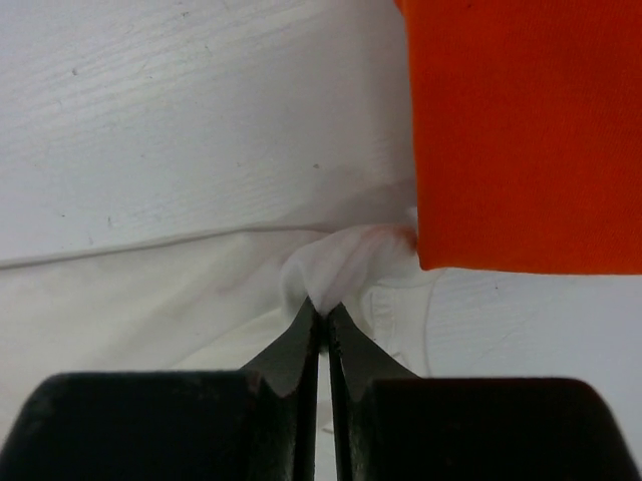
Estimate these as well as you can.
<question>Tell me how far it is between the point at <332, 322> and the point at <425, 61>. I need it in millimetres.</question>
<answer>71 mm.</answer>
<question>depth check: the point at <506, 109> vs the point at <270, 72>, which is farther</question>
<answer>The point at <270, 72>.</answer>
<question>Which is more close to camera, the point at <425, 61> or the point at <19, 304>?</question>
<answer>The point at <425, 61>.</answer>
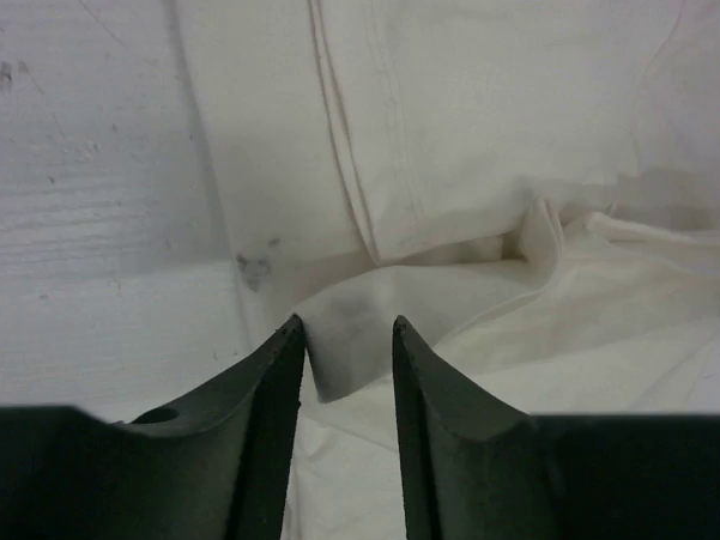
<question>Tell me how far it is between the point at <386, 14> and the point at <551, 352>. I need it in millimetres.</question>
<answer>154 mm.</answer>
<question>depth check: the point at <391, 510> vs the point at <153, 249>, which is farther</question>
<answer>The point at <391, 510>.</answer>
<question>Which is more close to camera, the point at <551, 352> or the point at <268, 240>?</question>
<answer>The point at <268, 240>.</answer>
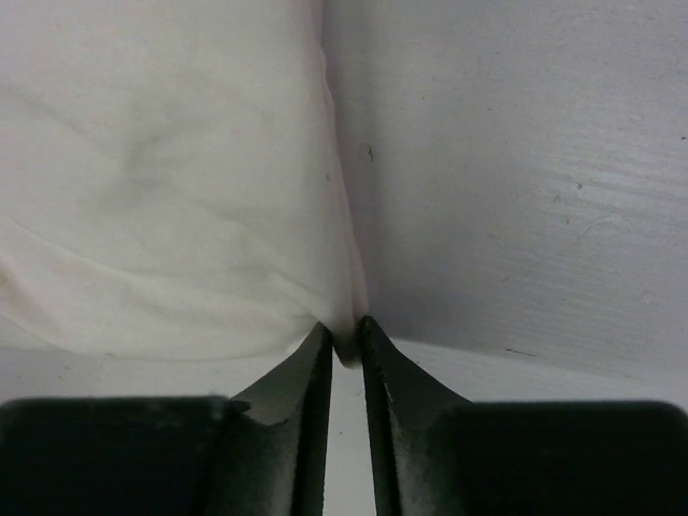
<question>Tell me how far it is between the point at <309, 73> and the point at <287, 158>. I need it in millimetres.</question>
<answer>22 mm.</answer>
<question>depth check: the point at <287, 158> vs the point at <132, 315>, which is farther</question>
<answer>The point at <132, 315>.</answer>
